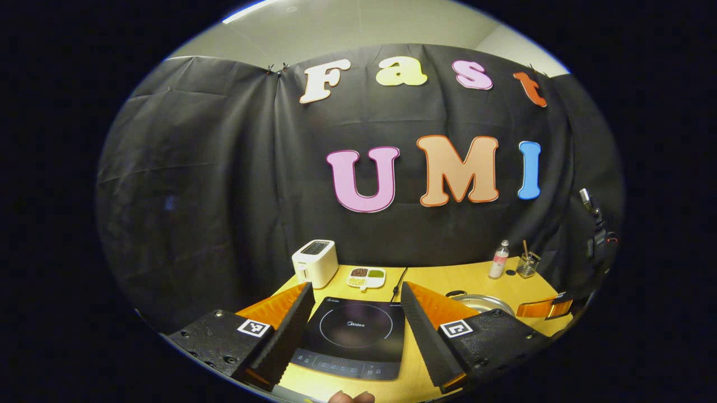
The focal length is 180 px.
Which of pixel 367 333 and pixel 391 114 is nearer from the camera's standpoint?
pixel 367 333

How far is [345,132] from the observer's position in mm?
691

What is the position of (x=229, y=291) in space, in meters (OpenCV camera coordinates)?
(-0.565, 0.432, 0.541)

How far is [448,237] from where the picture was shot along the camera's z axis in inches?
26.67

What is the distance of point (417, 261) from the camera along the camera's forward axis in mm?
732

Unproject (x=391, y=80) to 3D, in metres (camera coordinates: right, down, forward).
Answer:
(0.142, -0.620, 0.603)

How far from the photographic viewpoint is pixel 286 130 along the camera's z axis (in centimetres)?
76.7

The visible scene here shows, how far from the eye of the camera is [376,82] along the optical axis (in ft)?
2.035

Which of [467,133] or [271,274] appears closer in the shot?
[467,133]

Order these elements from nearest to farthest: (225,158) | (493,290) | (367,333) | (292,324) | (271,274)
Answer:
(292,324) → (367,333) → (493,290) → (225,158) → (271,274)

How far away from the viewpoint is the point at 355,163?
2.291 feet

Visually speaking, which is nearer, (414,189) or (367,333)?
(367,333)

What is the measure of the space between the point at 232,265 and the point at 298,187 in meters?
0.508

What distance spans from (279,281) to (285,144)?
2.583 feet

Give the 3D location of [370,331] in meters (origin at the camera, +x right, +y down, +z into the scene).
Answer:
(0.029, 0.370, 0.348)

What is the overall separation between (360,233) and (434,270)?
383 mm

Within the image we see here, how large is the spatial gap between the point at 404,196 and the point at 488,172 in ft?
1.233

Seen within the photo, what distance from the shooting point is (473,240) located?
2.154ft

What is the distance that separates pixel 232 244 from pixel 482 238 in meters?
1.083

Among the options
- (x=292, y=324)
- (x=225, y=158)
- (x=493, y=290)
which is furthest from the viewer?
(x=225, y=158)

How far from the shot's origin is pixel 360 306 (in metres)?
0.458

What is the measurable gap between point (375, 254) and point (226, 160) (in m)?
0.813

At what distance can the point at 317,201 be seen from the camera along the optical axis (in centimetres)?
77.5
